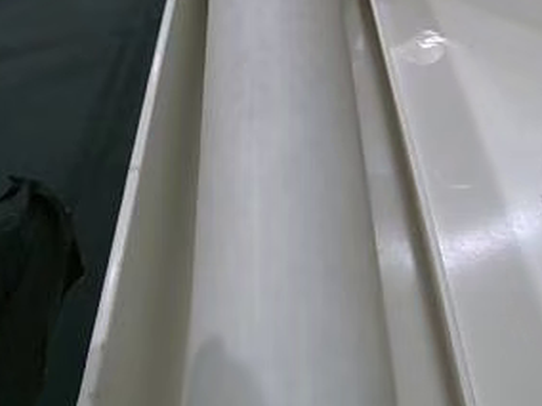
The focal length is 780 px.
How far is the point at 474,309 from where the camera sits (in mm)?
153

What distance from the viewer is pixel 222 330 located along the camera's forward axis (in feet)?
0.42

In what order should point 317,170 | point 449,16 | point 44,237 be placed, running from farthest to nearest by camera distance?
point 449,16, point 317,170, point 44,237

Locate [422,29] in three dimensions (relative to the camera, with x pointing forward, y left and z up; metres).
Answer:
(0.229, -0.046, 0.052)

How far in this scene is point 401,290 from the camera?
160 millimetres

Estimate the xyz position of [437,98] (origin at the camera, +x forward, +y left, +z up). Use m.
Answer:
(0.203, -0.045, 0.027)

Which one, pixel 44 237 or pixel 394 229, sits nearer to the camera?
pixel 44 237

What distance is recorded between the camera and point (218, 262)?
0.14 meters

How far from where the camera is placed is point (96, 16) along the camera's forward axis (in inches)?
12.21

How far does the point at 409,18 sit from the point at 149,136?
0.343ft

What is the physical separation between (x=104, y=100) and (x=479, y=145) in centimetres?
13.2

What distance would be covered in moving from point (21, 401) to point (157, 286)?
62 millimetres

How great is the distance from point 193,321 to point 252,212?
2.2 centimetres

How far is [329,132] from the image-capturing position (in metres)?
0.16

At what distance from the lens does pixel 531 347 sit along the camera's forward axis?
5.65 inches

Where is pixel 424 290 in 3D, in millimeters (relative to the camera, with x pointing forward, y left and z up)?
(159, -32, -18)

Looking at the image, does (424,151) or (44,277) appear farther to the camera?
(424,151)

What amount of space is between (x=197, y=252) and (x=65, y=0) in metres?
0.22

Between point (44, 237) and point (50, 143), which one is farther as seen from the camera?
point (50, 143)

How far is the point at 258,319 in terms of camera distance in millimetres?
123

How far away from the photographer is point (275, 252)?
5.21 inches

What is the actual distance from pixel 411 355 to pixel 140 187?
0.205ft

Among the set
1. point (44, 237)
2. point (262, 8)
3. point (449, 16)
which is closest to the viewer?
point (44, 237)
